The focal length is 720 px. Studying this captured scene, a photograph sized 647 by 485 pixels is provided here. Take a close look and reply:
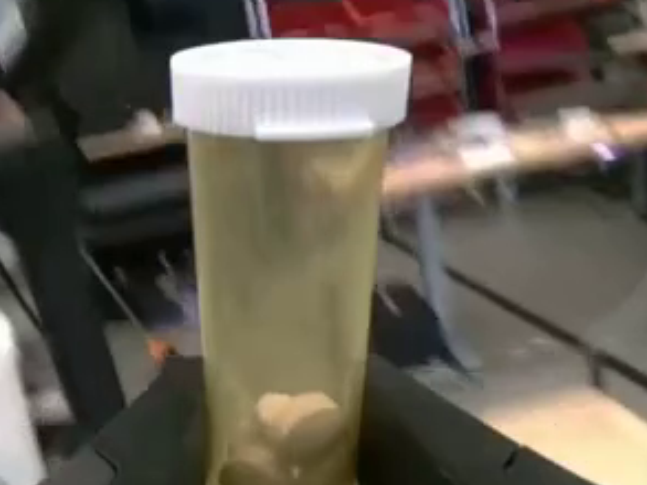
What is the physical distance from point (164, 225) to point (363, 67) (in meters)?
3.800

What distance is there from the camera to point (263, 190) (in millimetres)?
77

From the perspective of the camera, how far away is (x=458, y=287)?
3614mm

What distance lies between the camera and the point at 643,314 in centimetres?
304.1

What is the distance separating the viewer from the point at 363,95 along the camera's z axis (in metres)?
0.075

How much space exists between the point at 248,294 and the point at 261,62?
0.086ft

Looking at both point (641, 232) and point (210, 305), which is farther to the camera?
point (641, 232)

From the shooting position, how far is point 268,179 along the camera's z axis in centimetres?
7.7

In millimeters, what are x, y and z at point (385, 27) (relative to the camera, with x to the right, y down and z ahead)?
(344, -1285, 4423)

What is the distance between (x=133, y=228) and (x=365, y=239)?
380.1 cm

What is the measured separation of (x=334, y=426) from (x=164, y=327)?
347.7 centimetres

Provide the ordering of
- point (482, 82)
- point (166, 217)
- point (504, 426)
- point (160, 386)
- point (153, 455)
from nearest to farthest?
point (153, 455), point (160, 386), point (504, 426), point (166, 217), point (482, 82)

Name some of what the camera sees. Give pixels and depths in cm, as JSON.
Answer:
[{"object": "yellow bottle", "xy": [288, 305], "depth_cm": 8.4}]

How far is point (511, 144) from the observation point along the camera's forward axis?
2738 millimetres

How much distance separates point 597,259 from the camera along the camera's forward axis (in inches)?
143.53

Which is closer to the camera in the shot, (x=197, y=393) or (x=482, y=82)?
(x=197, y=393)

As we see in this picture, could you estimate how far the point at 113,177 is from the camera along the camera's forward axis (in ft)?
12.201

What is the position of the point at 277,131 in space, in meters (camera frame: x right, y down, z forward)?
(-0.005, -0.011, 0.074)
